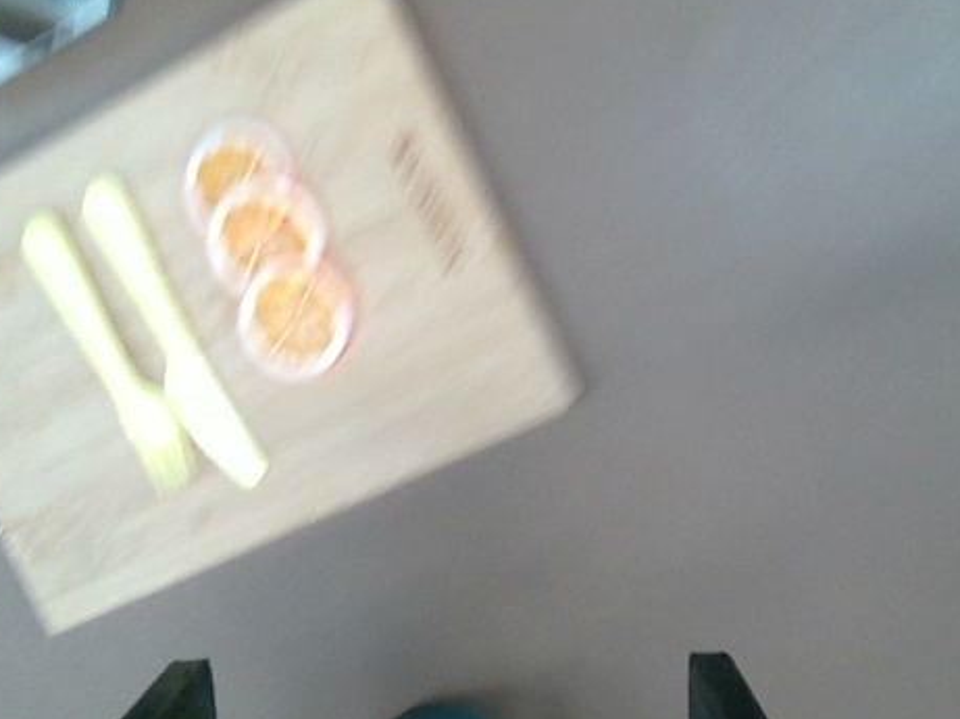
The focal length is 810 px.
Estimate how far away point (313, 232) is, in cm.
39.6
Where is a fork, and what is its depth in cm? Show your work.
Location: (153, 430)
Edge pixels: (31, 218), (182, 484)
Span in pixels = sqrt((182 - 31)^2 + (484 - 218)^2) = 306 px
Real span ≈ 15.6 cm
Distance from the camera = focal length * real span / span in pixels = 810 * 15.6 / 306 = 41.3 cm
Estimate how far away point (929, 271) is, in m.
0.379
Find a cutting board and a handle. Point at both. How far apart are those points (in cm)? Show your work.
Cutting board: at (452, 363), depth ≈ 40.1 cm
Handle: at (111, 217), depth ≈ 40.2 cm
Difference across the image ≈ 18.6 cm
Depth difference = 40.2 - 40.1 = 0.1 cm
Straight-line distance = sqrt(difference across the image^2 + depth difference^2) = sqrt(18.6^2 + 0.1^2) = 18.6 cm
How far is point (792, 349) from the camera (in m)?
0.393
